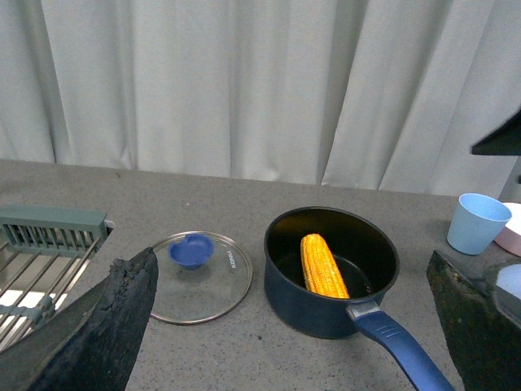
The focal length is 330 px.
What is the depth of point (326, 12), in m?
0.526
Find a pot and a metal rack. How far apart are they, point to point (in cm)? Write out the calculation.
Pot: pixel (309, 305), depth ≈ 36.7 cm
Metal rack: pixel (41, 244), depth ≈ 60.6 cm
Offset in the image plane ≈ 46.8 cm
Depth offset = 60.6 - 36.7 = 23.9 cm
Distance = √(offset in the image plane² + depth offset²) = √(46.8² + 23.9²) = 52.5 cm
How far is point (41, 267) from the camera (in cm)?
56.5
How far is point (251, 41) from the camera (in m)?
0.575
